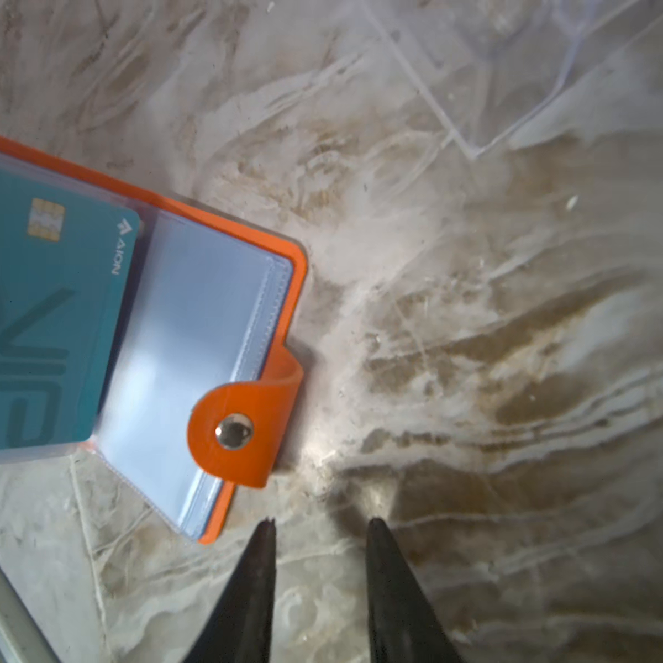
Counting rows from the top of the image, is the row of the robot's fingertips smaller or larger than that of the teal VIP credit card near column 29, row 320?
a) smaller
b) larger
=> b)
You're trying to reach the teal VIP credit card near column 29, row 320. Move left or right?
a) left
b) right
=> a)
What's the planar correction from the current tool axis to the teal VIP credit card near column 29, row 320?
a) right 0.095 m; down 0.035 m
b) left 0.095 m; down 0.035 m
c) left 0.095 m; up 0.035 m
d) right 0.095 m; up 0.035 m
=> c)
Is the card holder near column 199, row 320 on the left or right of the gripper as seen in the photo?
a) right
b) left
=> b)
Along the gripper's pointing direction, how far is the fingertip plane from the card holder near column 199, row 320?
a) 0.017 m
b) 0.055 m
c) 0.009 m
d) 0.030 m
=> b)
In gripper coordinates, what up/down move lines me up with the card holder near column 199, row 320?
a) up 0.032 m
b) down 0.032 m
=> a)
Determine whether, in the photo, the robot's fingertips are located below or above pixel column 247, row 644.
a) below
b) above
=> b)
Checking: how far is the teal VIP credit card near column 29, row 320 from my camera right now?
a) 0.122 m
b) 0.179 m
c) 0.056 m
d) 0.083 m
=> a)
